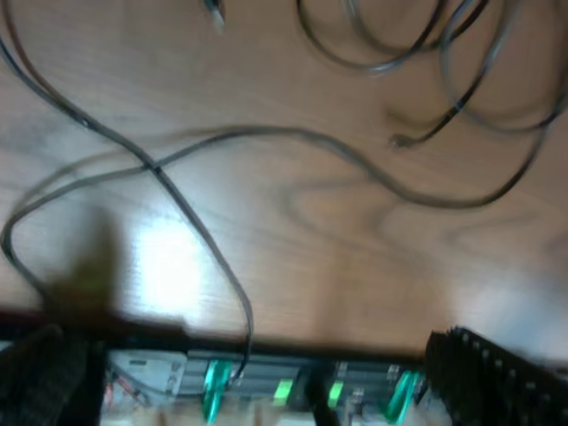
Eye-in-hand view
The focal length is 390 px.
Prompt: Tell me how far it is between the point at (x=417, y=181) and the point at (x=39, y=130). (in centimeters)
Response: 32.0 cm

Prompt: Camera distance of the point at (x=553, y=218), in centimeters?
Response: 43.9 cm

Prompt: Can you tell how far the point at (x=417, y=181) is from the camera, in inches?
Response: 14.6 in

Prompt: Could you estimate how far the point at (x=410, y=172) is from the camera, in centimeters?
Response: 36.3 cm

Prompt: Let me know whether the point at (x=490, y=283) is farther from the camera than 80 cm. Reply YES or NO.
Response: NO

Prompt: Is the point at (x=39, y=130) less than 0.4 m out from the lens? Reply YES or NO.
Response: YES

